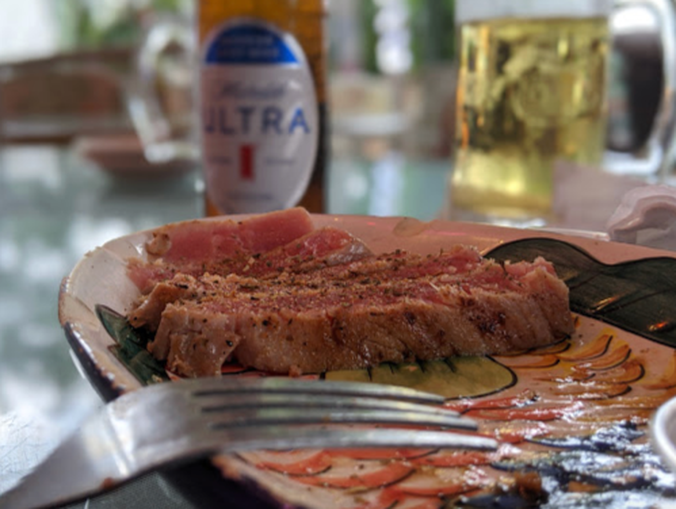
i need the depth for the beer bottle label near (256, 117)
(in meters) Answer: The camera sees the beer bottle label near (256, 117) at a depth of 0.459 m.
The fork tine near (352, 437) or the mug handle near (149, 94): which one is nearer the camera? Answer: Of the fork tine near (352, 437) and the mug handle near (149, 94), the shallower in depth is the fork tine.
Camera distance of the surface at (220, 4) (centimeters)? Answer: The surface at (220, 4) sits 46.9 cm from the camera.
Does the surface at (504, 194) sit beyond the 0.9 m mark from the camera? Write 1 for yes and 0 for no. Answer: 0
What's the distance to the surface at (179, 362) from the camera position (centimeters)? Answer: Seen from the camera, the surface at (179, 362) lies at a depth of 28.8 cm.
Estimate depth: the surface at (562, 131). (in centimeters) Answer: From the viewpoint of this photo, the surface at (562, 131) is 49.7 cm away.
